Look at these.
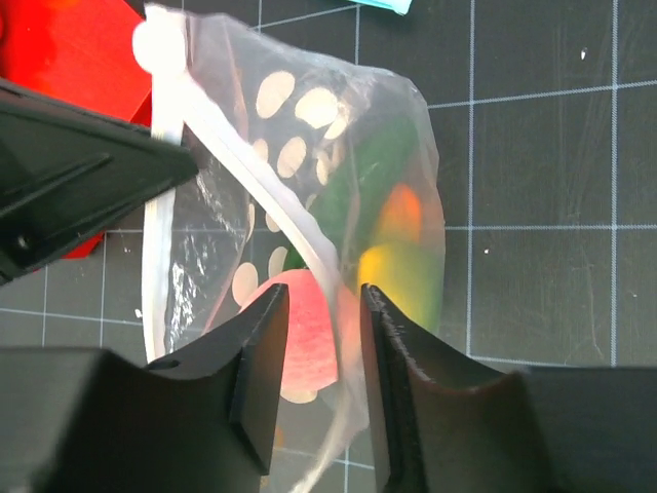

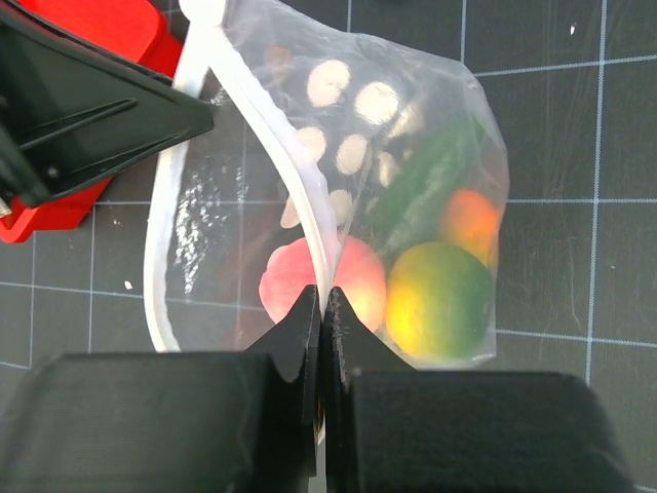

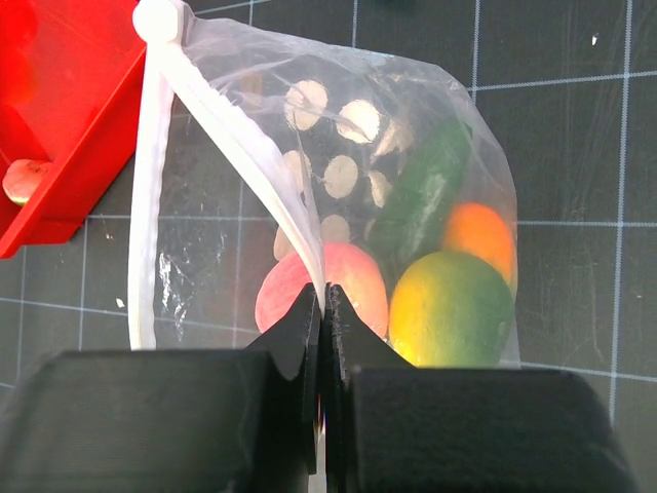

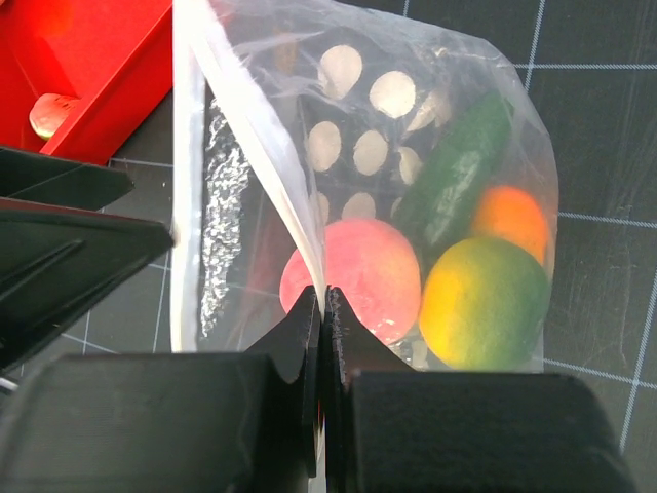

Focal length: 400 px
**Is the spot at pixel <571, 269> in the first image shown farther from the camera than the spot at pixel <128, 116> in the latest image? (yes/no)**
no

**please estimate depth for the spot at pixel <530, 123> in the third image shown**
12.2 inches

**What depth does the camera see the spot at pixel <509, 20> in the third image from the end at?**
13.1 inches

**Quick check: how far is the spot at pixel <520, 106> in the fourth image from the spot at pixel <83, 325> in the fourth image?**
20.0 inches

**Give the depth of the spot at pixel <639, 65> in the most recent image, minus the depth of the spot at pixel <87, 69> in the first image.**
-8.9 inches

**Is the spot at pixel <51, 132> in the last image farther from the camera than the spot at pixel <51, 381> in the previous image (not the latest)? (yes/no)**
yes

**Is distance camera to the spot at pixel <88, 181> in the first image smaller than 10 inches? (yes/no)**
yes

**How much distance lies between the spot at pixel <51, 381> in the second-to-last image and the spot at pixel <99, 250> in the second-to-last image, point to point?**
19.1 inches

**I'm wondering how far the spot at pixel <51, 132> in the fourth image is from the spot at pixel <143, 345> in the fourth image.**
9.9 inches

